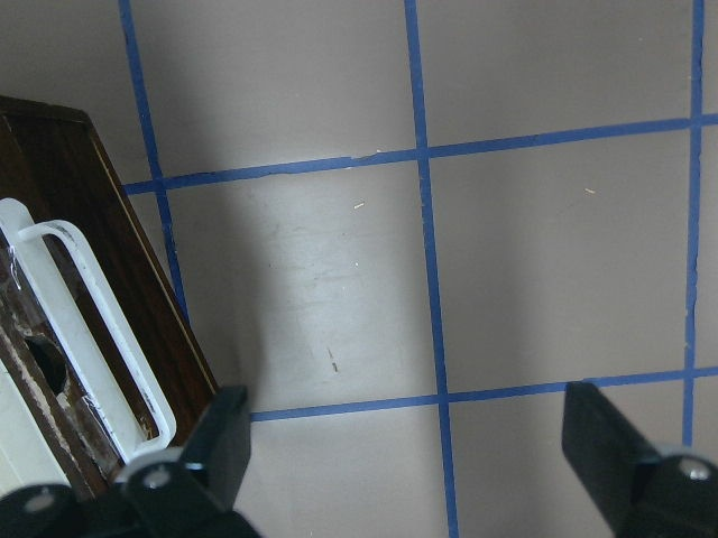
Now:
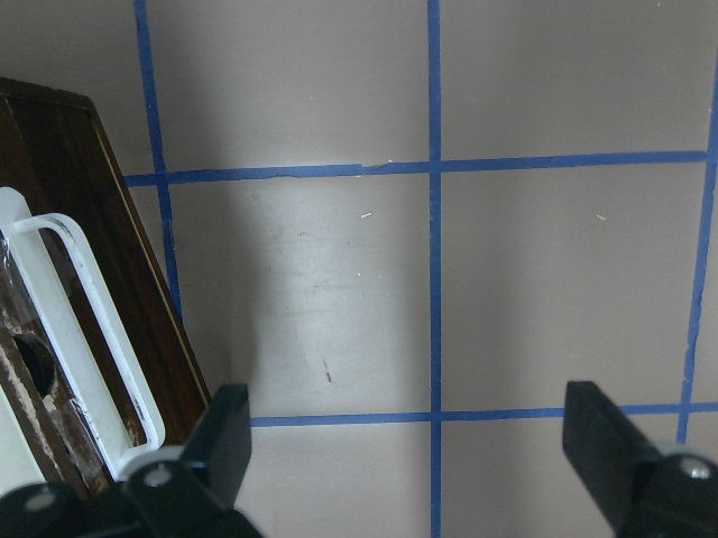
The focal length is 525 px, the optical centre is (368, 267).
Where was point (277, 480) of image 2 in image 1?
[292, 471]
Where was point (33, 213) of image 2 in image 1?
[35, 221]
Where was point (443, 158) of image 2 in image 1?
[430, 145]
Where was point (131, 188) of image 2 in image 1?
[131, 196]
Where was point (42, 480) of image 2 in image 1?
[58, 474]
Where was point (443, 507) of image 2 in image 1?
[457, 487]
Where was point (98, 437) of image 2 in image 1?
[112, 432]
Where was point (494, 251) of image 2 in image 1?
[487, 232]
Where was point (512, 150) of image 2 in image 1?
[497, 131]
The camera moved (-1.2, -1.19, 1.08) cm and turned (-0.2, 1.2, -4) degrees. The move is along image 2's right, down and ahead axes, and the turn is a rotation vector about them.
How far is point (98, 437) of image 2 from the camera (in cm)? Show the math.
Match in image 1: (112, 432)
Lens distortion: small
Without the rotation = (112, 432) rotated by (0.2, -1.2, 4) degrees = (88, 413)
Parallax in y = 413 - 437 = -24 px
Pixels from centre = 413 - 267 = 146 px
Depth = (focal length * move down - pixels from centre * move ahead) / parallax = (525 * (-1.19) - 146 * 1.08) / (-24) = (-624.75 - 157.68) / (-24) = -782.43 / (-24) = 32.6 cm
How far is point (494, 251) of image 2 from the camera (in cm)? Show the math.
Match in image 1: (487, 232)
Lens distortion: small
Without the rotation = (487, 232) rotated by (0.2, -1.2, 4) degrees = (478, 238)
Parallax in x = 478 - 494 = -16 px
Pixels from centre = 478 - 368 = 110 px
Depth = (focal length * move right - pixels from centre * move ahead) / parallax = (525 * (-1.2) - 110 * 1.08) / (-16) = (-630 - 118.8) / (-16) = -748.8 / (-16) = 46.8 cm
